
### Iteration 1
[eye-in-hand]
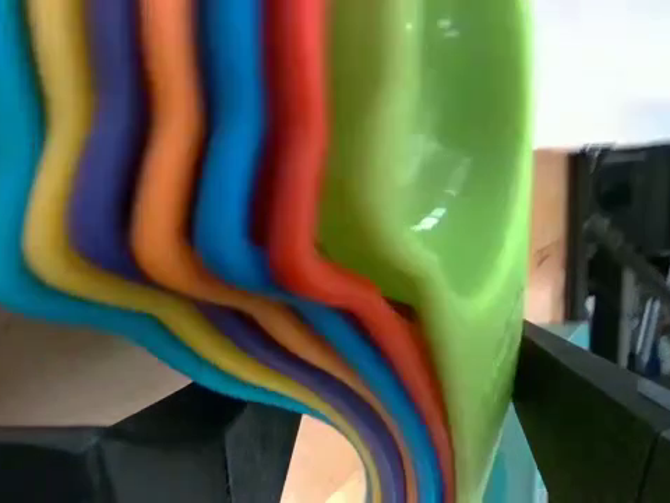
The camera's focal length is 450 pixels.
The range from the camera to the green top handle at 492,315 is 7 centimeters.
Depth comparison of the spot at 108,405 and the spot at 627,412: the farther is the spot at 108,405.
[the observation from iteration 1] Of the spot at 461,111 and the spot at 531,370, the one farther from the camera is the spot at 531,370.
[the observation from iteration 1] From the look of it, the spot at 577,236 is 59 centimeters from the camera.

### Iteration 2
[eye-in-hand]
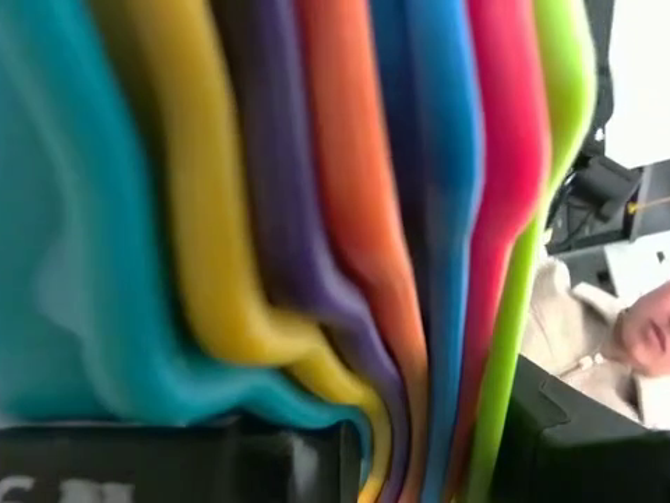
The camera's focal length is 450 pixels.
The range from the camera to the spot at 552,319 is 66 centimeters.
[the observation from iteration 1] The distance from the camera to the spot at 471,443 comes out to 8 centimeters.
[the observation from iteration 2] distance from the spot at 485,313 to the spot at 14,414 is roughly 7 centimeters
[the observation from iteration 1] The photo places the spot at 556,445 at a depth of 8 centimeters.
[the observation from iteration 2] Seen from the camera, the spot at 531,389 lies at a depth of 7 centimeters.
